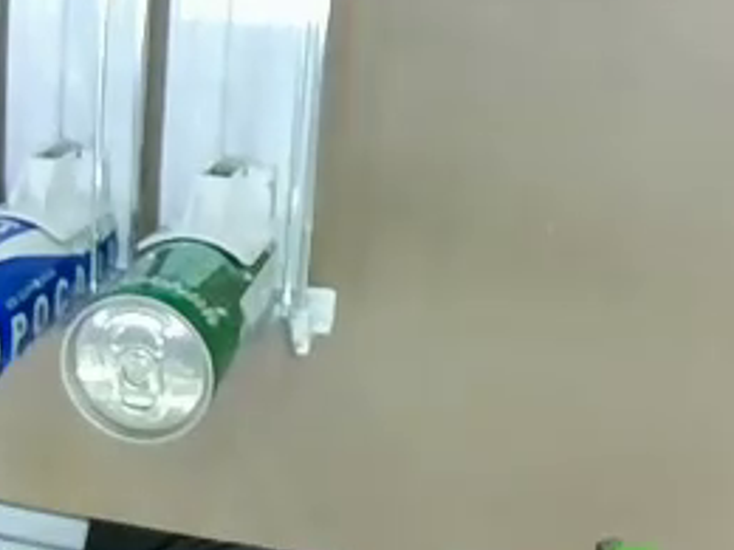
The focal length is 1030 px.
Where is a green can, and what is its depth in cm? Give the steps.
Position in the image: (151, 351)
Edges: (102, 297), (227, 368)
Span in pixels = √((227 − 102)² + (368 − 297)²) = 144 px
Physical span ≈ 4.7 cm
Depth = focal length × physical span / span in pixels = 1030 × 4.7 / 144 = 33.6 cm
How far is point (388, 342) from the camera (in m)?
0.47
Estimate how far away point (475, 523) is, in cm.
48.7
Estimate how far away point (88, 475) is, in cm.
50.7
